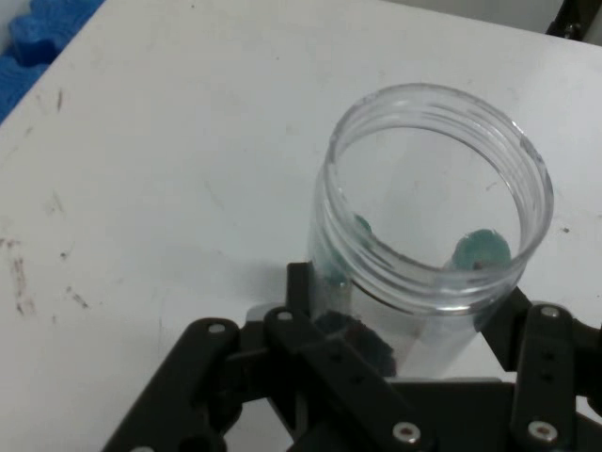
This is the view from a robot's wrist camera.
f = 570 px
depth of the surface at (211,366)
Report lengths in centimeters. Approx. 12.7 centimeters.
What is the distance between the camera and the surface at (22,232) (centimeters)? Approx. 45.1 centimeters.
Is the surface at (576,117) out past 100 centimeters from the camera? Nope.
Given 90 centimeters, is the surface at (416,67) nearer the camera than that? Yep.
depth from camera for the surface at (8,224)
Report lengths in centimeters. Approx. 45.4 centimeters.
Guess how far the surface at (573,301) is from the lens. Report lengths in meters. Approx. 0.448 meters.
